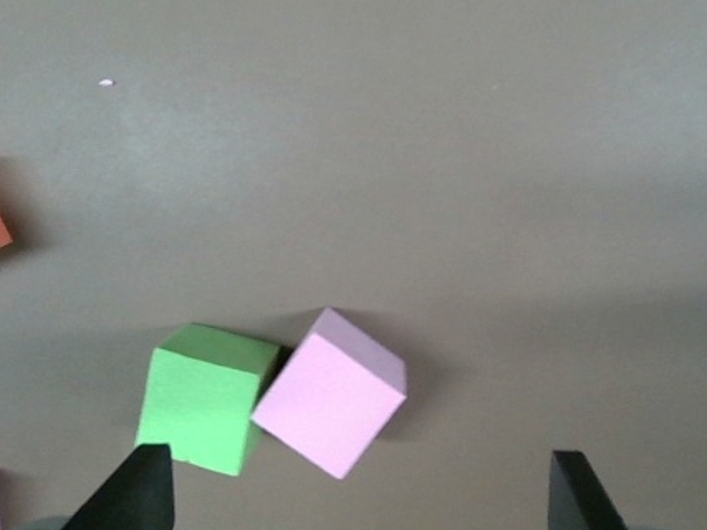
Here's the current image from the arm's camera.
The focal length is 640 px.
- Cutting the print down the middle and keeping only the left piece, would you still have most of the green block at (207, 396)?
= yes
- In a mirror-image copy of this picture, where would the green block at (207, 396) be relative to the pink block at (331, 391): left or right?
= right
